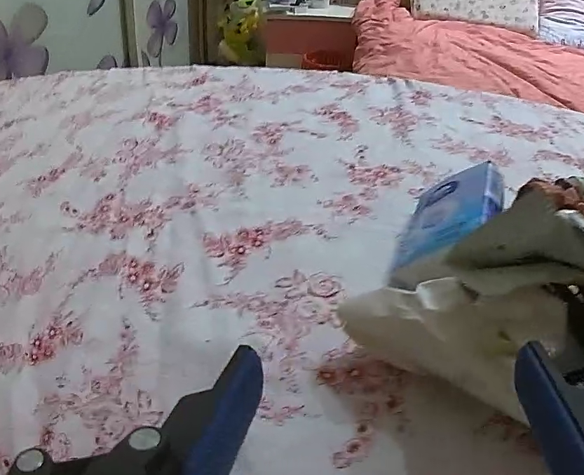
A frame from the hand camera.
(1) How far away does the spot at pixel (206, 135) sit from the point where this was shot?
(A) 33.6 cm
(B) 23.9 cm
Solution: A
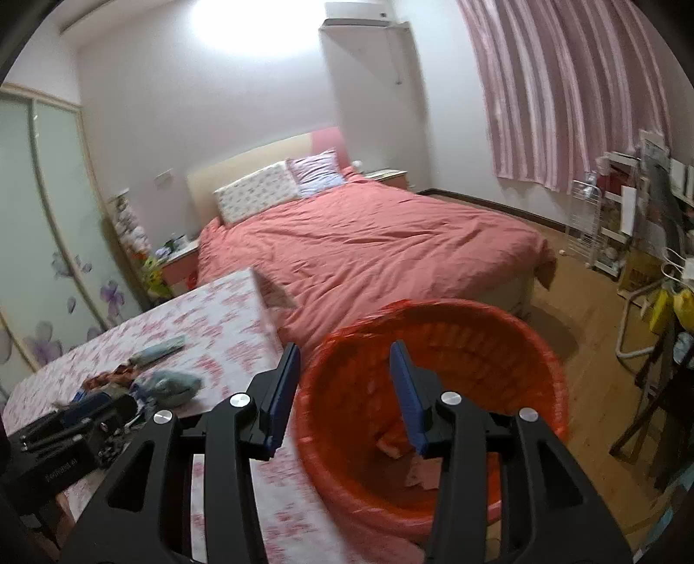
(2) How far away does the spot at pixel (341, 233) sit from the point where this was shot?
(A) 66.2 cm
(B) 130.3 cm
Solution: B
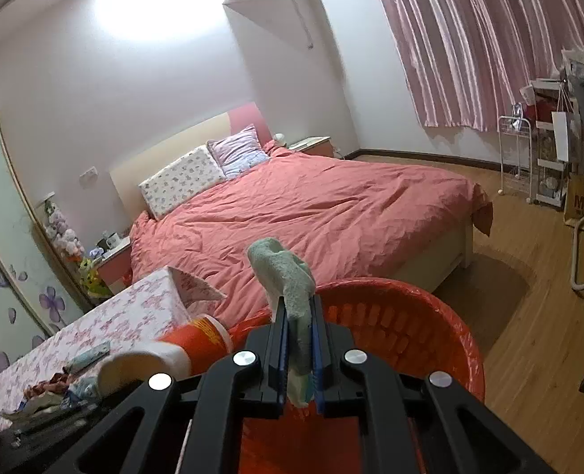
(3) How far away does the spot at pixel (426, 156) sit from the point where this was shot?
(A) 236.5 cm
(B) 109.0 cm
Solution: A
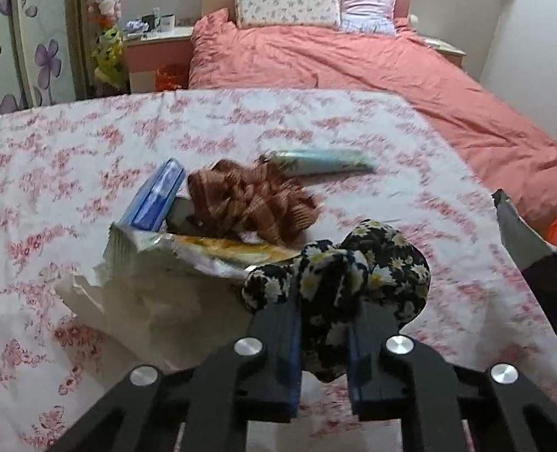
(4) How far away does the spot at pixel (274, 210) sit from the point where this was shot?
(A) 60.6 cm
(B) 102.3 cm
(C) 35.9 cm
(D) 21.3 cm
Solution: D
